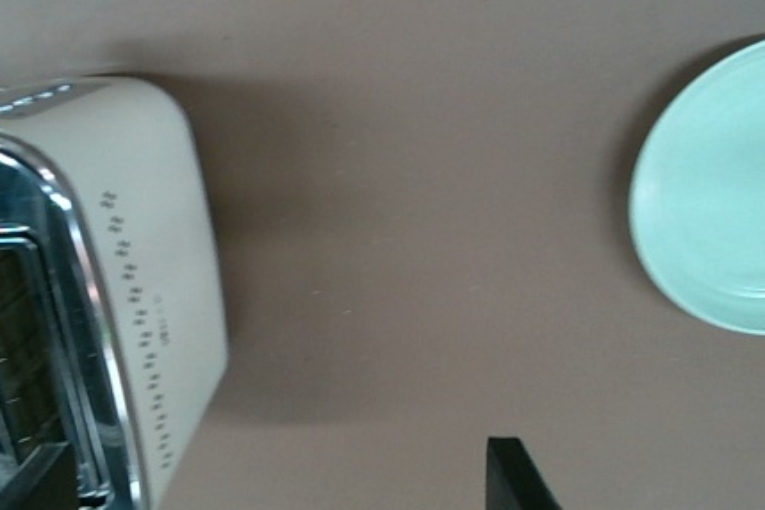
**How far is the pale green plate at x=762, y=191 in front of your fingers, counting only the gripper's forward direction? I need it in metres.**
0.281 m

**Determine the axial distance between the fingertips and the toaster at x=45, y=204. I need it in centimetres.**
15.0 cm

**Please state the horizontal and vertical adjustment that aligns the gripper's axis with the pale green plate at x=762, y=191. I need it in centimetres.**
Right: 28.7 cm, up: 4.0 cm

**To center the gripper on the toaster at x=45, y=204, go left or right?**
Left

